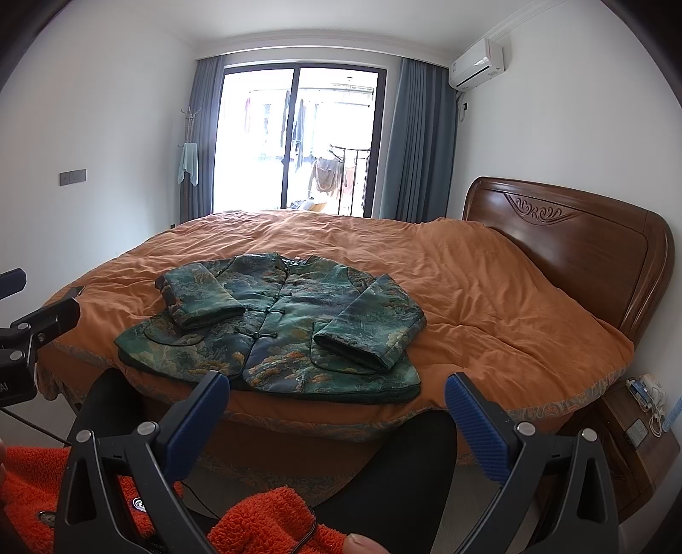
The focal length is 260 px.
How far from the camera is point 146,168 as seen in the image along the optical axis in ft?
5.665

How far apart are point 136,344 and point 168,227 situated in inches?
100.98

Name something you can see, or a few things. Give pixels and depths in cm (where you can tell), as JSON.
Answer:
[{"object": "wooden headboard", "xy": [576, 238]}, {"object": "nightstand", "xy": [640, 431]}, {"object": "orange quilt", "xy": [490, 289], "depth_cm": 85.1}]

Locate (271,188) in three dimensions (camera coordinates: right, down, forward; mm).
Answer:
(-782, -1261, 2910)

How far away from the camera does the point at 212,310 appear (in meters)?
0.490

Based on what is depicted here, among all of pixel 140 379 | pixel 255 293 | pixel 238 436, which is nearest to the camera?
pixel 140 379

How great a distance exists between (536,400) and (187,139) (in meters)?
3.205

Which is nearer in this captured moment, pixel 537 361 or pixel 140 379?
pixel 140 379

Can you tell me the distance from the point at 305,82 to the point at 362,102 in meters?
0.764

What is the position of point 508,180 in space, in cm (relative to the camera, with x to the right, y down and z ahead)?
(117.8, -77.4, 138.9)

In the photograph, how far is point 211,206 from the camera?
2.678m

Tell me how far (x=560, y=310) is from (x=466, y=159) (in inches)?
80.73

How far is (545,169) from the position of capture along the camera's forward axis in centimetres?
106.1

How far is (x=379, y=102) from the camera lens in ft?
7.585

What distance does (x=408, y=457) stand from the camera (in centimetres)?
31.5

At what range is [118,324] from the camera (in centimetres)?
42.3

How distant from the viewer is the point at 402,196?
2.556 meters

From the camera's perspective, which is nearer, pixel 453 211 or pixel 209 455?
pixel 209 455
